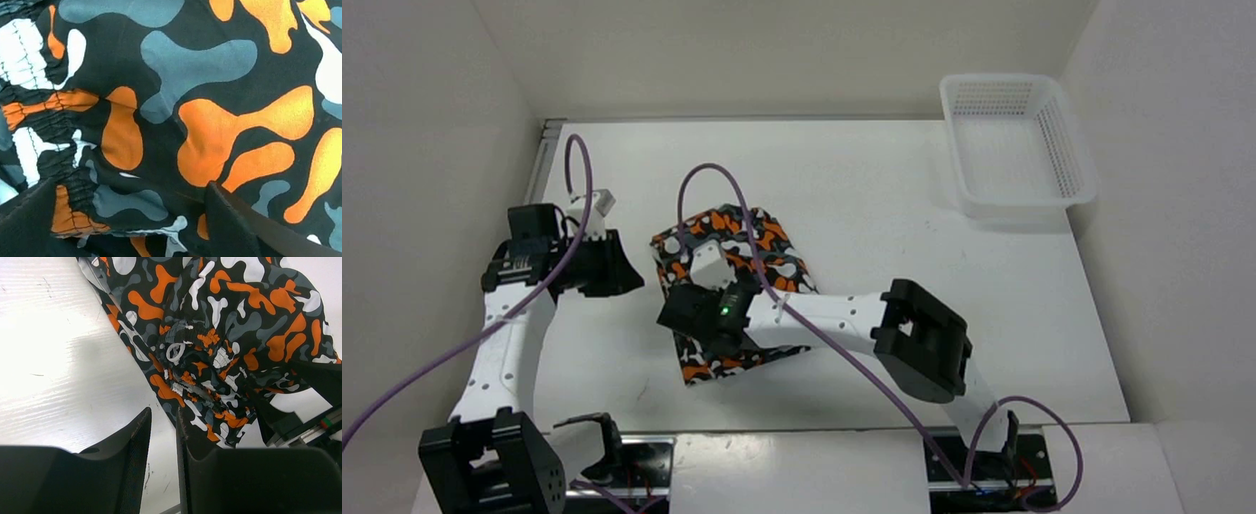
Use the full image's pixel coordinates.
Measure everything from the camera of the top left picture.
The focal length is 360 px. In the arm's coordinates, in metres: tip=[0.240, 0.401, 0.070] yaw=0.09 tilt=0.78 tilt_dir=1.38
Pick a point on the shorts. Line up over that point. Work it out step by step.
Shorts: at (207, 64)
Where the gripper would land: (128, 188)
Error right in the image ~ 0.030 m
Error up in the image ~ 0.051 m
Image right, in the arm's axes = (cos(yaw), sin(yaw)) = (cos(0.09), sin(0.09)) = (0.996, 0.090)
Image up, in the arm's axes = (-sin(yaw), cos(yaw)) = (-0.090, 0.996)
Move = error right * image right + error up * image up = 0.030 * (0.996, 0.090) + 0.051 * (-0.090, 0.996) = (0.025, 0.053) m
Target = tip + move = (0.240, 0.401) + (0.025, 0.053) = (0.265, 0.454) m
Length of the move = sqrt(0.025**2 + 0.053**2) = 0.059 m
Lined up before moving (within 0.02 m)? 0.059 >= 0.02, so no
